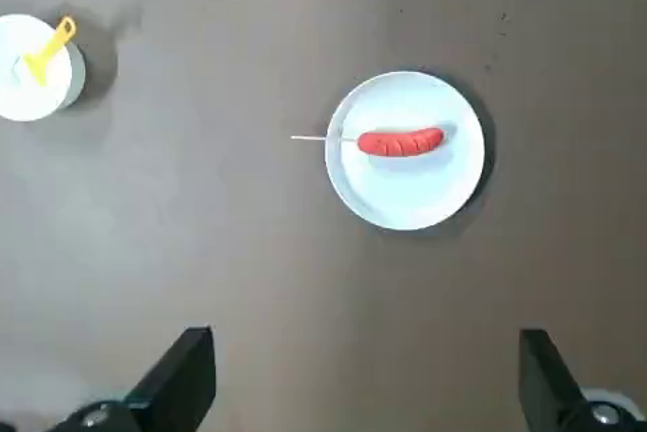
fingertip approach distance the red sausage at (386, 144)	43.3 centimeters.
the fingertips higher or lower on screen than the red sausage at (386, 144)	Lower.
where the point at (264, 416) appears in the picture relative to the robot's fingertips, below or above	Below.
